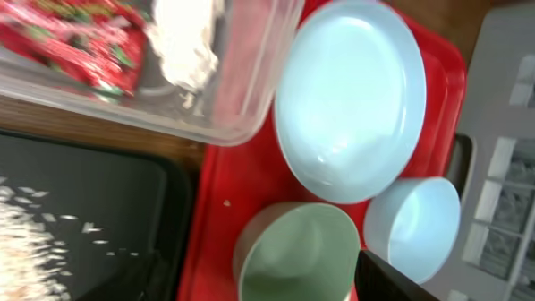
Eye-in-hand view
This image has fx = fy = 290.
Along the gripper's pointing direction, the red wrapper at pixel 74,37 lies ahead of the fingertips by 12 centimeters.
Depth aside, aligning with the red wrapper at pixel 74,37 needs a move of 11 centimeters to the left and 6 centimeters up.
